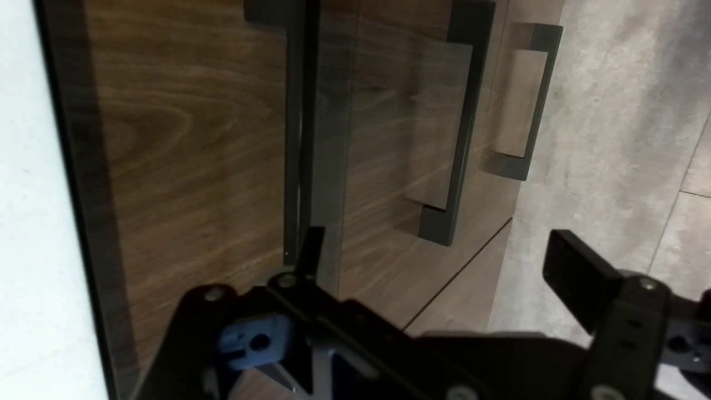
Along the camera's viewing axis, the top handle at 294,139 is 7.0 inches out.
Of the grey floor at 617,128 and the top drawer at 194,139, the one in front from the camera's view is the top drawer.
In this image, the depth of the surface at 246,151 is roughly 7.7 inches.
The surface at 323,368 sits 3.8 inches from the camera.
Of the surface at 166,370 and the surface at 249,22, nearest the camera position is the surface at 166,370.
